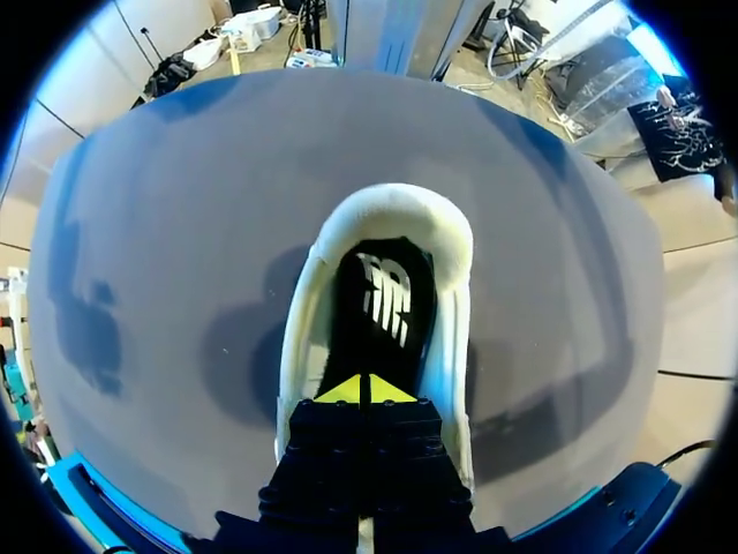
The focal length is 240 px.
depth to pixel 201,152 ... 0.174 m
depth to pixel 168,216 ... 0.166 m
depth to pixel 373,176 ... 0.186 m
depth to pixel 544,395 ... 0.187 m
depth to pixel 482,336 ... 0.184 m
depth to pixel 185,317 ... 0.162 m
